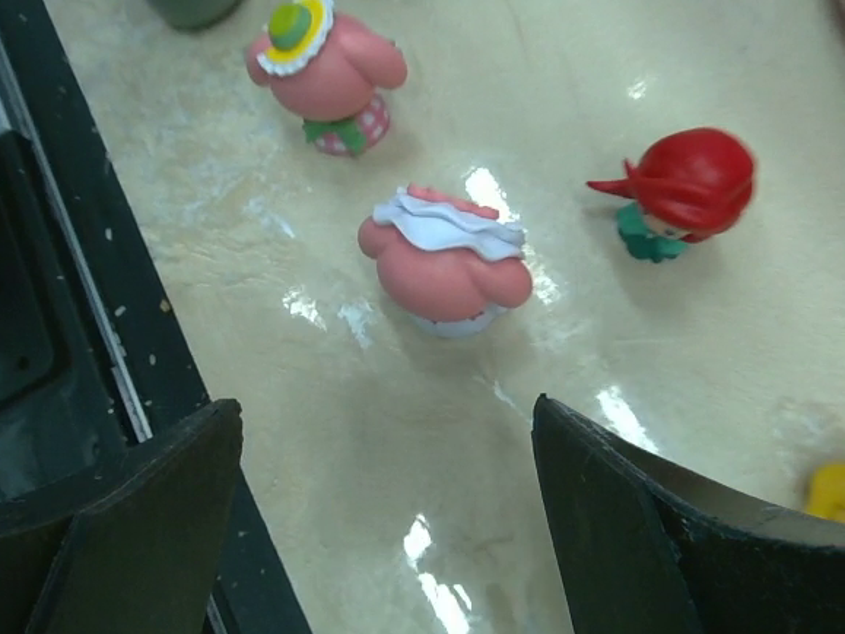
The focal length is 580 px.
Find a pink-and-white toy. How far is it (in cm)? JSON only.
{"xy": [451, 263], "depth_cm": 16.7}
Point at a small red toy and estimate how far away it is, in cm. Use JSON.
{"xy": [691, 186], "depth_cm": 16.0}
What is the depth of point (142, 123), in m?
0.269
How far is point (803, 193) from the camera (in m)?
0.201
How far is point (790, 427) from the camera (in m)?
0.190
